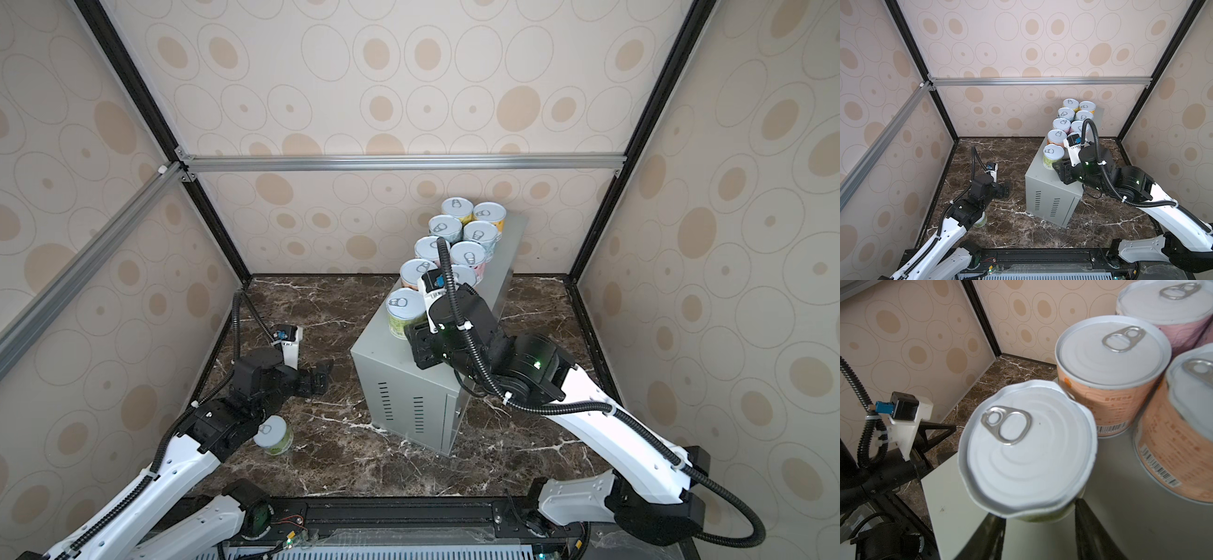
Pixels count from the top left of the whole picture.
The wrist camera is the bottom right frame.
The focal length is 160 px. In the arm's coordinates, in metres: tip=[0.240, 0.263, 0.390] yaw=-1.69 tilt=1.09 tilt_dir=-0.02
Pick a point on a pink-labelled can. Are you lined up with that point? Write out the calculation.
Pink-labelled can: at (1167, 309)
Where the gripper would land if it went straight down: (1038, 508)
Offset right in the image ≈ 0.112 m
Offset up in the image ≈ 0.123 m
Image right, in the arm's axes = (cos(yaw), sin(yaw)) = (cos(-1.69), sin(-1.69)) = (-0.119, -0.993)
Image up, in the arm's axes = (-sin(yaw), cos(yaw)) = (0.993, -0.119)
Move = offset right · image right + offset up · image up = 0.112 · (-0.119, -0.993) + 0.123 · (0.993, -0.119) = (0.109, -0.126) m
Goal = tip + move = (0.240, 0.263) + (0.109, -0.126) = (0.349, 0.137) m
Length of the move = √(0.109² + (-0.126)²) = 0.167 m
Lined up (within 0.02 m)? 0.167 ≥ 0.02, so no
